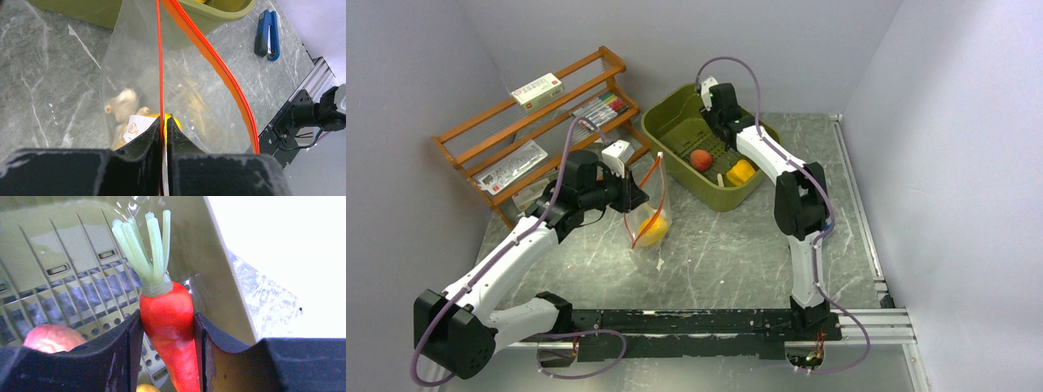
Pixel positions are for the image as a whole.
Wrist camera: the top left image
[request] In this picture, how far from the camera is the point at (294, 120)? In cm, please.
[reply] Close to 48.5 cm.
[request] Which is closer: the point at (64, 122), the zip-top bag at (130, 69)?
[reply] Should be the point at (64, 122).
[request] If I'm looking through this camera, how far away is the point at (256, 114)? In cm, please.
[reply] Somewhere near 45.2 cm.
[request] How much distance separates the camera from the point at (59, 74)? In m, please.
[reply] Depth: 0.293 m.
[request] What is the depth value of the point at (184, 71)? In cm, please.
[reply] Maybe 38.9 cm.
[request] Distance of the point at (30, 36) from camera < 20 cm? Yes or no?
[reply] No
